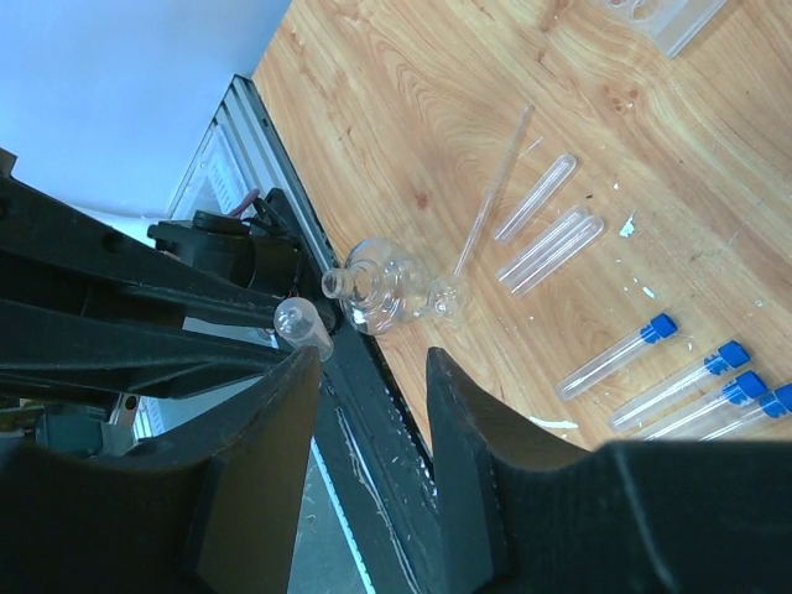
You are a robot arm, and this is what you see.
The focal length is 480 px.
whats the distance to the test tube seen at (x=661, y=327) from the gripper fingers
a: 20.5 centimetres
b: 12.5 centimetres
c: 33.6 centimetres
a
